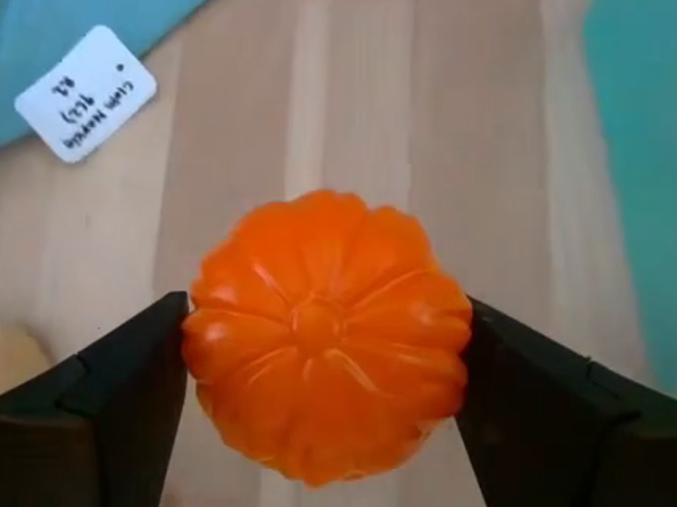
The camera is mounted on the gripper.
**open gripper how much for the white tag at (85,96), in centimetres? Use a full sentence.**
Edge to edge, the white tag at (85,96) spans 5.0 cm.

